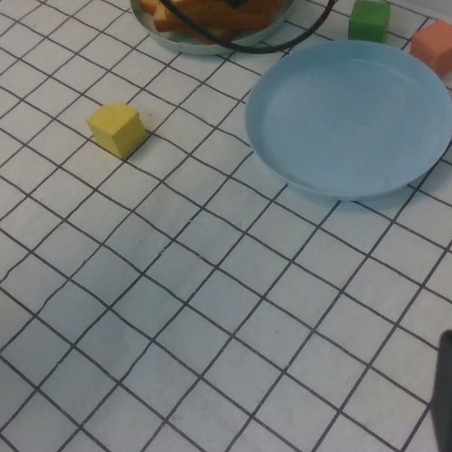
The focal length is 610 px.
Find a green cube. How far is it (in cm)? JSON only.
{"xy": [371, 12], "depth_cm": 61.1}
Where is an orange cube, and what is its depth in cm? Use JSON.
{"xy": [440, 41], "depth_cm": 57.8}
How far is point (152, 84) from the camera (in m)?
0.641
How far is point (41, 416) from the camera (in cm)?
46.2
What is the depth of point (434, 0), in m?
0.649
